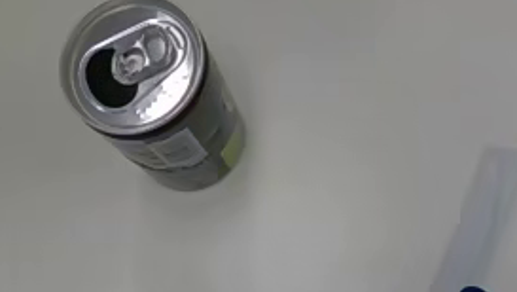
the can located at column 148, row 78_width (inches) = 2
